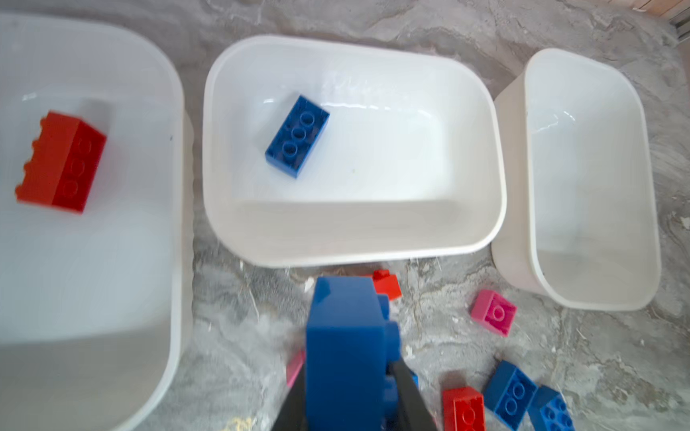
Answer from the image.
Looking through the camera, pixel [93, 274] is about 0.214 metres away.
The depth gap between pixel [230, 402] and the farther pixel [655, 148] is 0.162 metres.
In terms of distance to the camera, between pixel [469, 400] and pixel [561, 7] the larger belongs to pixel [561, 7].
The picture puts pixel [354, 138] at a depth of 0.276 metres.
Relative to the camera, pixel [523, 165] sits at a depth of 0.247 metres.
